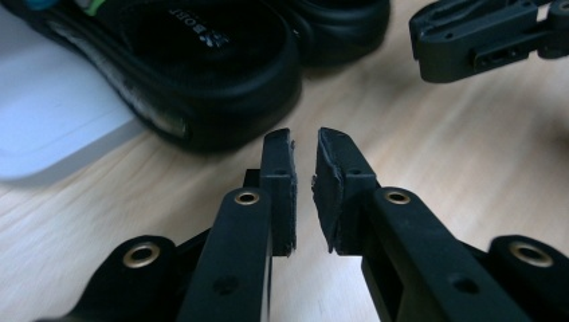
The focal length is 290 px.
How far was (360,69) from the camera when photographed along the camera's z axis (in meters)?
0.186

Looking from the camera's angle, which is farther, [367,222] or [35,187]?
[35,187]

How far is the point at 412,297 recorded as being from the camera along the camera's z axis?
0.176ft

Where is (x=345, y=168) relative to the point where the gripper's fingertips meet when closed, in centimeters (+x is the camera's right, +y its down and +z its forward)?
(0.7, 0.0, -3.0)

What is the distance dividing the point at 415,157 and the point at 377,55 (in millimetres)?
76

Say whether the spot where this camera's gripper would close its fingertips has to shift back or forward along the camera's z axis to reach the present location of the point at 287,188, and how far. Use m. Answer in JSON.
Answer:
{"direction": "back", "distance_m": 0.028}

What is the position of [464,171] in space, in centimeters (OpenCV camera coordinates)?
(10.6, 0.6, 17.0)

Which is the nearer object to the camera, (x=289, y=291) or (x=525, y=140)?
(x=289, y=291)

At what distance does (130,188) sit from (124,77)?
0.046 metres

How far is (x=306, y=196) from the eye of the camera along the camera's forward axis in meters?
0.141

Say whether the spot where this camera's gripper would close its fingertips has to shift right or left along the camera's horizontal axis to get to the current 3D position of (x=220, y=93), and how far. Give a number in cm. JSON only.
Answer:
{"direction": "left", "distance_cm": 3.2}

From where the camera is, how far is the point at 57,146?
0.379 feet

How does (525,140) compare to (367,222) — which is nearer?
(367,222)

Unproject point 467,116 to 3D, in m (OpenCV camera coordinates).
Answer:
(0.120, -0.030, 0.190)

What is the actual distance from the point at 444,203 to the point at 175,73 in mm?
147

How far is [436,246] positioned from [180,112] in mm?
88

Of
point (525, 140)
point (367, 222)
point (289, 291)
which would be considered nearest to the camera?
point (367, 222)

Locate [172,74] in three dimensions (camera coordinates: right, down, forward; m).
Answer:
(-0.039, -0.030, 0.101)

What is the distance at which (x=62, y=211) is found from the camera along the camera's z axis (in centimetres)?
11.5

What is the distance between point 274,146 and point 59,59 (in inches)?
4.51

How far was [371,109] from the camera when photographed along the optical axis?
174 mm

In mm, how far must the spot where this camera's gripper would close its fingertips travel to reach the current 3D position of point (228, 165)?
45

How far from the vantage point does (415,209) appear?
68 mm

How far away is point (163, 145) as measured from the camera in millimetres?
135

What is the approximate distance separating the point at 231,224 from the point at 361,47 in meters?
0.122

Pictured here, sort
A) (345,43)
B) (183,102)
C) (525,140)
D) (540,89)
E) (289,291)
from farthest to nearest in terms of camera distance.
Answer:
(540,89) → (525,140) → (345,43) → (289,291) → (183,102)

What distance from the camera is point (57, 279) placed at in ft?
0.345
